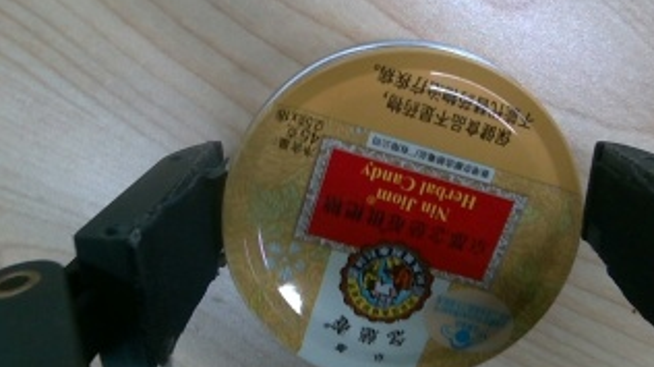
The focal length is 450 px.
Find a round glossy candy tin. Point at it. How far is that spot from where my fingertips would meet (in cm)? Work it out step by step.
Where the fingertips would meet: at (405, 166), depth ≈ 11.2 cm
Round glossy candy tin: at (402, 218), depth ≈ 8.5 cm
Ahead = object depth − fingertip depth = 8.5 − 11.2 = -2.7 cm
Right of the fingertips ≈ -0.3 cm
Down from the fingertips ≈ 0.8 cm
Distance = √(ahead² + right² + down²) = √((-2.7)² + (-0.3)² + 0.8²) = 2.8 cm
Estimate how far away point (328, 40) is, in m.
0.099
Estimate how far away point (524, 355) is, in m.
0.122
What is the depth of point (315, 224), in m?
0.074
